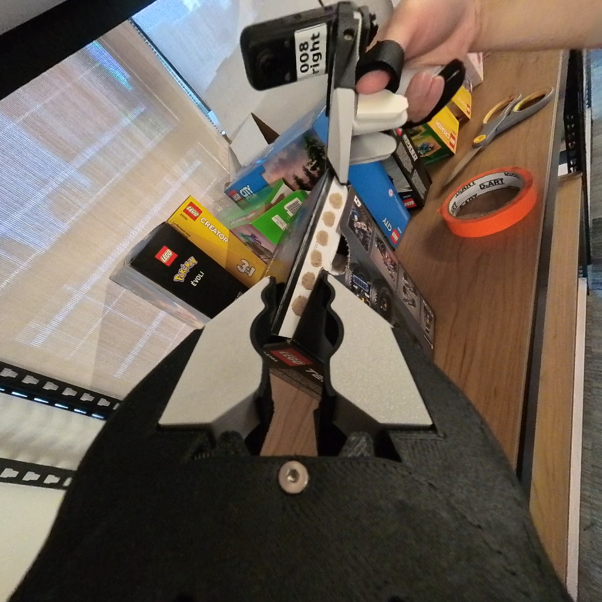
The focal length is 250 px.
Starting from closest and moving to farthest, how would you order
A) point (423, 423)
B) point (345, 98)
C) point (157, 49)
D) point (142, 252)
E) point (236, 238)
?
point (423, 423) < point (345, 98) < point (142, 252) < point (236, 238) < point (157, 49)

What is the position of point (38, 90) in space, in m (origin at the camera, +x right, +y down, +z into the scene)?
(-0.484, -0.387, 0.465)

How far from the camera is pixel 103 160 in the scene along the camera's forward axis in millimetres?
534

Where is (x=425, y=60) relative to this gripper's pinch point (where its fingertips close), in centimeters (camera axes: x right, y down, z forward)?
(10.9, -19.4, 6.6)

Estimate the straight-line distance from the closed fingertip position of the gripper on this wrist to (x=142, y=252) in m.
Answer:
0.260

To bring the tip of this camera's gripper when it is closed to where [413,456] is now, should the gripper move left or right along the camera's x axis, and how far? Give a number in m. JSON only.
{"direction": "right", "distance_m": 0.026}

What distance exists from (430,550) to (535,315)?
28.8 cm

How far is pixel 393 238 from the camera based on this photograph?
40.3 cm

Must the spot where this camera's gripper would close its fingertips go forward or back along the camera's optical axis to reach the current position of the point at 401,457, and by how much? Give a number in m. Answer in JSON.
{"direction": "back", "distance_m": 0.096}

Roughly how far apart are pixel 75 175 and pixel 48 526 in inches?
25.87

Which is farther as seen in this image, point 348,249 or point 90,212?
point 90,212

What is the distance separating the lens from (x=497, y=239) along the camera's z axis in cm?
30.4

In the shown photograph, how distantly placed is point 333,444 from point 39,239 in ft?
2.004

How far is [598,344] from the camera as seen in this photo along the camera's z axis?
1.050m

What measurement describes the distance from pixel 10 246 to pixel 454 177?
30.06 inches

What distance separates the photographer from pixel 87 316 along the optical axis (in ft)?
1.648

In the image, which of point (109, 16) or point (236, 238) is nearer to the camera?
point (236, 238)

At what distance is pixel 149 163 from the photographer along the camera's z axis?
1.946ft

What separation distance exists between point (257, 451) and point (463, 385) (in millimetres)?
273

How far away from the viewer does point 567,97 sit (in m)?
0.697

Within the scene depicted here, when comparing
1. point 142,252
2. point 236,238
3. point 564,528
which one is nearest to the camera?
point 142,252

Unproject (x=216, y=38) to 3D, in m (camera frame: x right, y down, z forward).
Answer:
(-0.233, -0.727, 0.700)

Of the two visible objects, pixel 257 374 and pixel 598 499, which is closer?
pixel 257 374

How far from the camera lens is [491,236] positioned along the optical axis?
31.0 centimetres

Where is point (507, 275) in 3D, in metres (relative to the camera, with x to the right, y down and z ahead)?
(0.222, -0.027, 0.271)

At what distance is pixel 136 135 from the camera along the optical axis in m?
0.577

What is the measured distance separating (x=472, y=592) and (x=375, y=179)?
0.402m
